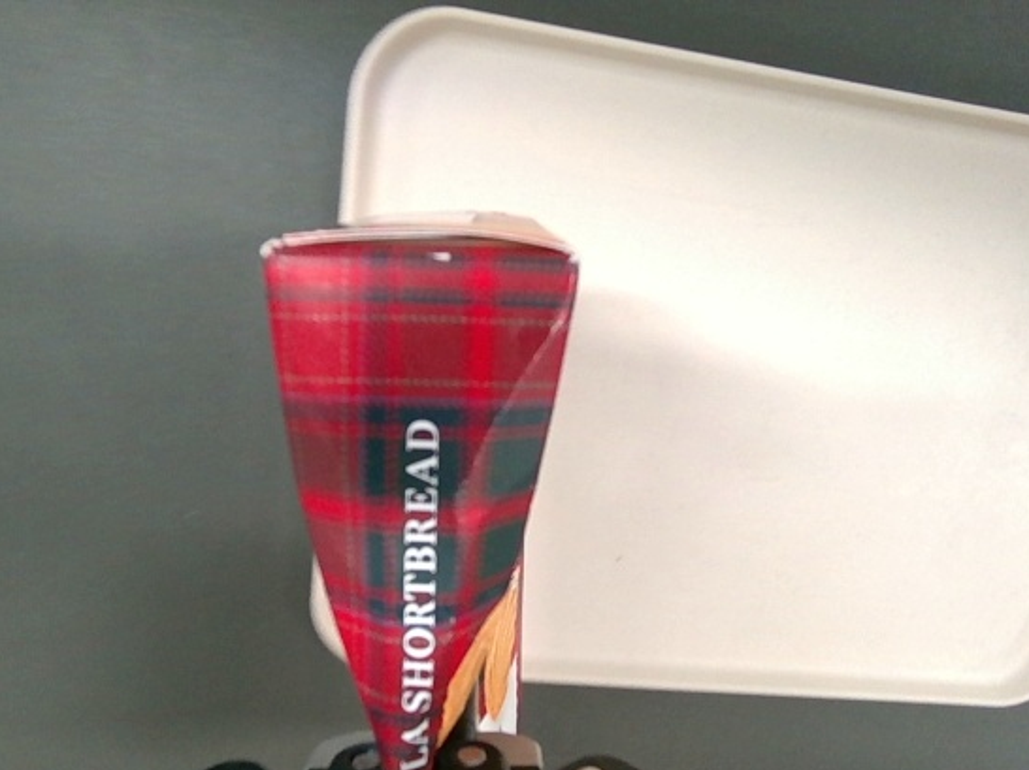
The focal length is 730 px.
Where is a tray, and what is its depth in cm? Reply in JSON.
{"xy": [811, 488], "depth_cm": 33.4}
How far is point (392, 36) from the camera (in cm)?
25.9
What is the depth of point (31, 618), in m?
0.319
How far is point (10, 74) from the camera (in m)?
0.255
